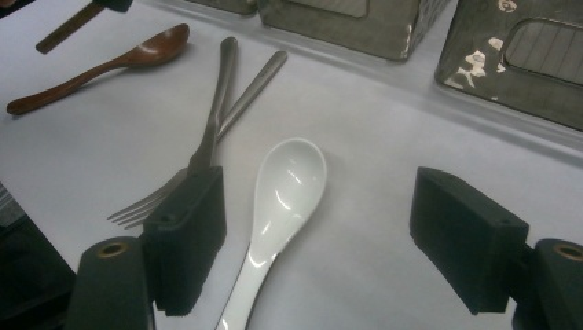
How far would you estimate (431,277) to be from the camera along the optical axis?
0.15 metres

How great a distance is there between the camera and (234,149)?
0.22m

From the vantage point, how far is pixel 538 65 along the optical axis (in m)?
0.17

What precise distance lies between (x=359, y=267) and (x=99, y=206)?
17.9cm

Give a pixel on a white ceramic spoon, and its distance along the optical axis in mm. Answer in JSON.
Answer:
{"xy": [286, 186], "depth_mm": 179}

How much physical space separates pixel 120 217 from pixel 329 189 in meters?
0.14

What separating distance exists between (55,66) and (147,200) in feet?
0.74

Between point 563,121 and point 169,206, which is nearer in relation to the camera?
point 169,206

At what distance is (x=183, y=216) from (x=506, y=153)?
0.646ft

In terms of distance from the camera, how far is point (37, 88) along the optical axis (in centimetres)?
29.5

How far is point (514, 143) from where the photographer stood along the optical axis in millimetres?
187

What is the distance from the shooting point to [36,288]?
0.23 metres

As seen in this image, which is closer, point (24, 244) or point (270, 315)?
point (270, 315)

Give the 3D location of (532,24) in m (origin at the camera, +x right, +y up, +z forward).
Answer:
(0.126, 0.073, 0.155)

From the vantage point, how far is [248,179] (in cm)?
20.2

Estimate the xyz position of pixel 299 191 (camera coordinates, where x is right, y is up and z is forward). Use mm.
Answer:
(5, -16, 176)

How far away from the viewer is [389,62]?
0.793ft

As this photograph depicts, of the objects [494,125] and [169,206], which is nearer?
[169,206]

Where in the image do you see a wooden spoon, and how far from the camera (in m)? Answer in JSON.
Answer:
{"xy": [103, 65], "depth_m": 0.281}
